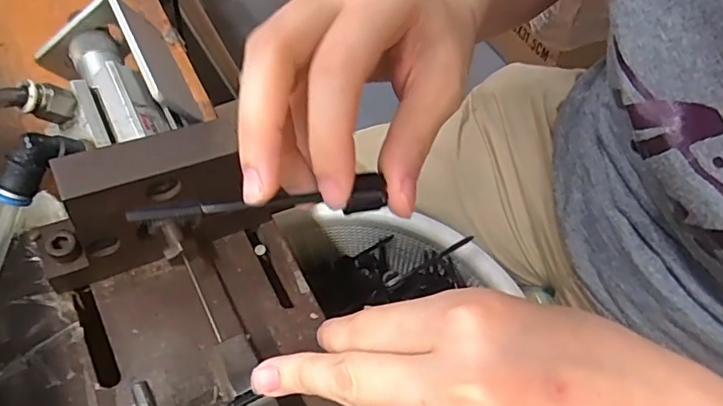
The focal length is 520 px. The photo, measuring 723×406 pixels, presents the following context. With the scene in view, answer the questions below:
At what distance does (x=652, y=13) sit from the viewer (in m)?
0.26

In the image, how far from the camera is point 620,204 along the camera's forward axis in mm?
339

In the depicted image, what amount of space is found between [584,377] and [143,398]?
142 mm

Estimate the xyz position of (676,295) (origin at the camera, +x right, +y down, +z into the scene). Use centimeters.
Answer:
(19.1, 5.6, 31.8)

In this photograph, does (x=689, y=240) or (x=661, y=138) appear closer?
(x=661, y=138)

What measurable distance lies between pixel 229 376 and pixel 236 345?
0.01 meters

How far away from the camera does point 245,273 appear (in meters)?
0.26

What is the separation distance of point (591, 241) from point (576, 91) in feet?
0.42

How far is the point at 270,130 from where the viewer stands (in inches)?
6.62

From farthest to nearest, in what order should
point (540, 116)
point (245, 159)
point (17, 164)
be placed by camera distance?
point (540, 116) → point (17, 164) → point (245, 159)

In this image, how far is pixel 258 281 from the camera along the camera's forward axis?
0.864 feet

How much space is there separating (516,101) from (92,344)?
1.202ft

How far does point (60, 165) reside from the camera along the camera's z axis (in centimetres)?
19.4

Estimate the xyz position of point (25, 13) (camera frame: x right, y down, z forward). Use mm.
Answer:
(-243, -137, 378)

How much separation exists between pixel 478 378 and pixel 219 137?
5.57 inches

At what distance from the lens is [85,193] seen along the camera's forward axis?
19.2cm

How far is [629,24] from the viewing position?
0.26 meters

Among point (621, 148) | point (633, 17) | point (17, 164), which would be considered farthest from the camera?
point (621, 148)

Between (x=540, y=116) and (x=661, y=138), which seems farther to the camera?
(x=540, y=116)

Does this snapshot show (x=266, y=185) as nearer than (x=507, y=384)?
No

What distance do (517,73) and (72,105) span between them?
0.37 m

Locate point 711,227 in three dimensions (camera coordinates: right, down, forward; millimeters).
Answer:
(158, 11, 237)

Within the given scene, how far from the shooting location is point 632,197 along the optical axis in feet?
1.09
